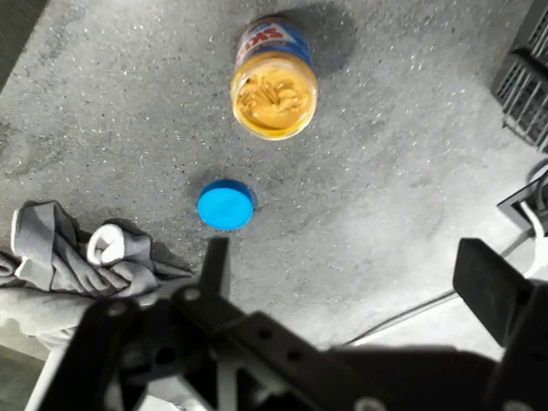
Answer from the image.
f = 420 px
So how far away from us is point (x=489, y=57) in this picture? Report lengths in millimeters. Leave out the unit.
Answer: 455
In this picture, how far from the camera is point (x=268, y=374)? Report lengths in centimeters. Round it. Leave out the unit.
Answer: 8
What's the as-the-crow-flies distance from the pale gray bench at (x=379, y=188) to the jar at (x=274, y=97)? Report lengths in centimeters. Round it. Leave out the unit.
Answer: 26
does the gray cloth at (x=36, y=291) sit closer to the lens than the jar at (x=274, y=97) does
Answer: No
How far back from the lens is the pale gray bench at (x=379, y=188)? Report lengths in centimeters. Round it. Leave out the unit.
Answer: 56
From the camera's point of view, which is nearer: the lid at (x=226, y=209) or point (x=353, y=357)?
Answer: point (x=353, y=357)
